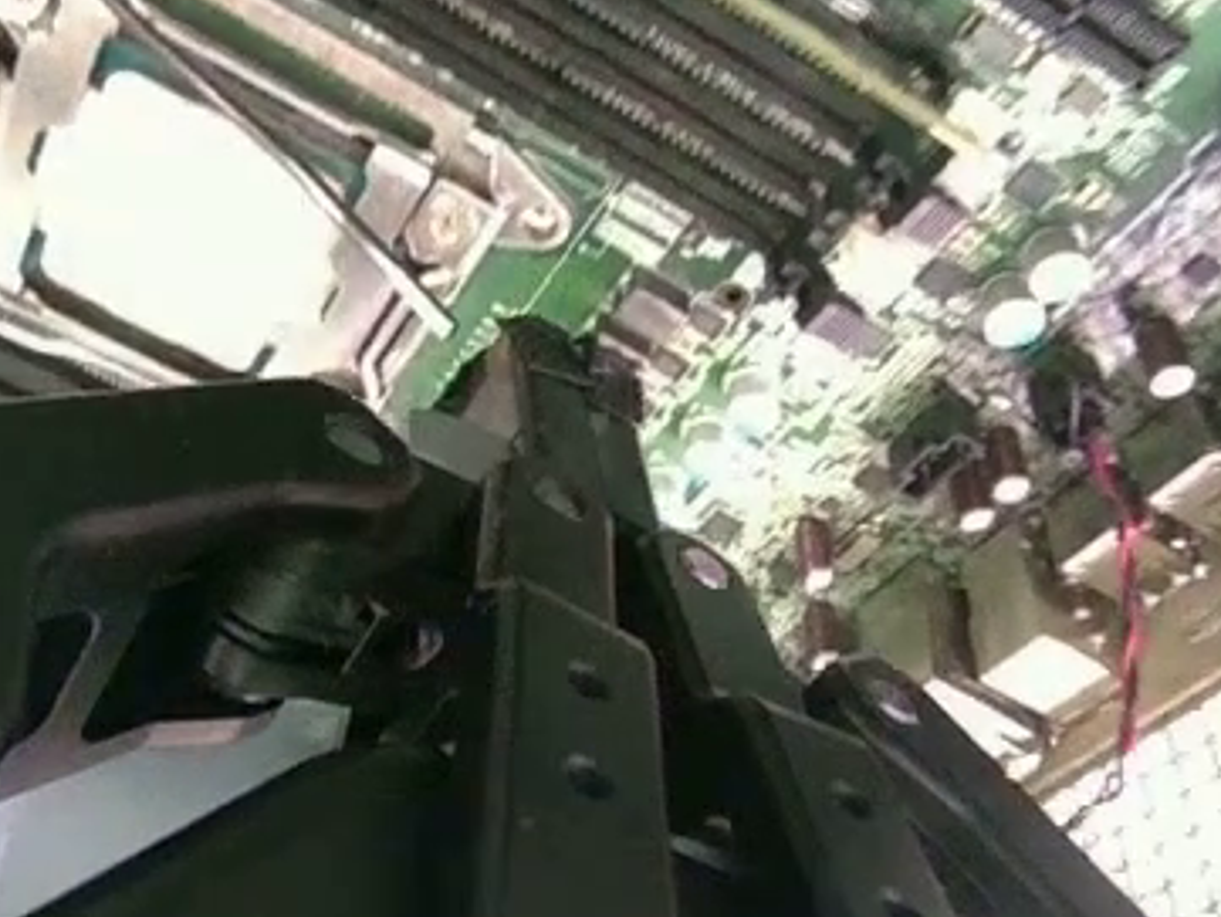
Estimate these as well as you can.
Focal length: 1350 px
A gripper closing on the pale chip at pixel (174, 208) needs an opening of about 4.8 cm.
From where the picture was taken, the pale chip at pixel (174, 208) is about 20.6 cm away.
